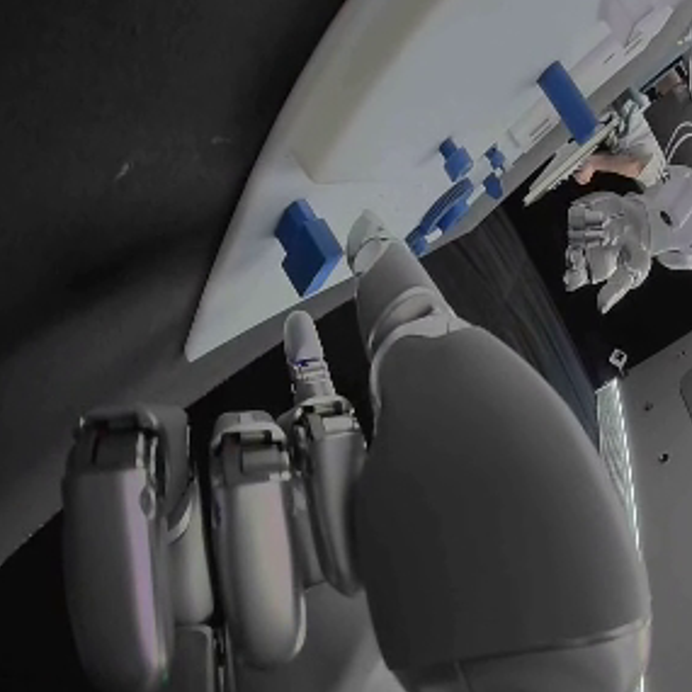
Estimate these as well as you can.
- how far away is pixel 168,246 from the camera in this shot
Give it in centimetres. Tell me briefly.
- 10.4 cm or so.
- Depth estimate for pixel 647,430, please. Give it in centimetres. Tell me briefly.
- 177.1 cm from the camera.
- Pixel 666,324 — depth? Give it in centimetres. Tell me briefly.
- About 210.1 cm from the camera.
